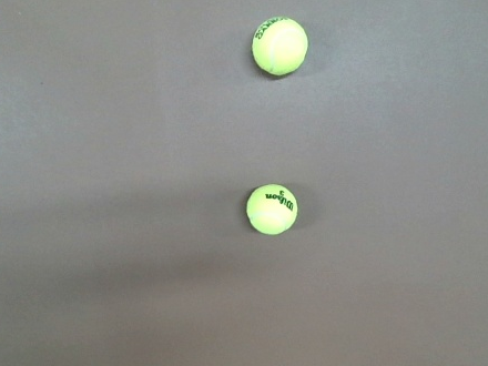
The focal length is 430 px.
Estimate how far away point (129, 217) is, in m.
0.624
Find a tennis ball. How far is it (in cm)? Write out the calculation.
Pixel: (278, 47)
Edges: (280, 17), (280, 74)
Apparent span = 74 - 17 = 57 px
Physical span: about 6.6 cm
Depth = focal length * physical span / apparent span = 430 * 6.6 / 57 = 49.8 cm
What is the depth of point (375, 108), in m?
0.583
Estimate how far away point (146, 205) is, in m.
0.619
